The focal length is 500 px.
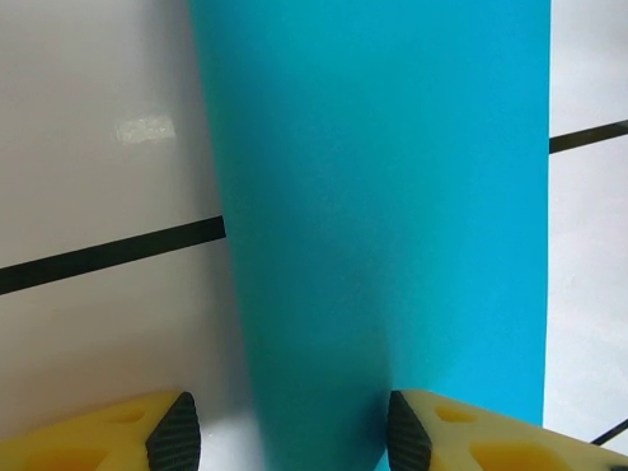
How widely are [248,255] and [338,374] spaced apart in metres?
0.031

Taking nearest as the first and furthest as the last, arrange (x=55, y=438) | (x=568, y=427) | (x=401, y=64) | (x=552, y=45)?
(x=55, y=438) < (x=401, y=64) < (x=552, y=45) < (x=568, y=427)

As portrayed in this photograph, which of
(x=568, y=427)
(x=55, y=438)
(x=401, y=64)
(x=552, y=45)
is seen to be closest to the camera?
(x=55, y=438)

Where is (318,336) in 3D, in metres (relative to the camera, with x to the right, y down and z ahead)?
(0.001, 0.018, 0.091)

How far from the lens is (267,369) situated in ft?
0.302

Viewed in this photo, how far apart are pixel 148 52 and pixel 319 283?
1.83 inches

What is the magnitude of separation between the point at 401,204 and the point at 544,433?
0.151 ft

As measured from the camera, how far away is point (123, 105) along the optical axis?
2.99 inches

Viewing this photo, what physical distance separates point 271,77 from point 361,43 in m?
0.022

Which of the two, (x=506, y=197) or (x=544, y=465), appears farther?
(x=506, y=197)

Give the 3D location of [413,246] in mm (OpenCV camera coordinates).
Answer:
(20, 2, 104)

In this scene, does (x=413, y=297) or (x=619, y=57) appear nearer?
(x=413, y=297)

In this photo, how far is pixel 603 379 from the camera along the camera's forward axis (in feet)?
0.532

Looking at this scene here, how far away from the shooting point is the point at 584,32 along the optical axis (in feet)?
0.410

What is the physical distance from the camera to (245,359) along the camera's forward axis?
0.096 metres

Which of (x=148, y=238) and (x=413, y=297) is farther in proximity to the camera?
(x=413, y=297)

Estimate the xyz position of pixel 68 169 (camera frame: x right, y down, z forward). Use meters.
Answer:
(-0.037, -0.010, 0.074)

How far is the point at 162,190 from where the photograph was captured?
82mm

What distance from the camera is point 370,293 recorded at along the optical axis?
3.84 inches

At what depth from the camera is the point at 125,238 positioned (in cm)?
8.0

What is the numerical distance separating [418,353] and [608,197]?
7.7cm

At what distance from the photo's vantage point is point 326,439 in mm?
98

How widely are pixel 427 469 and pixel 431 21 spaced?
78mm
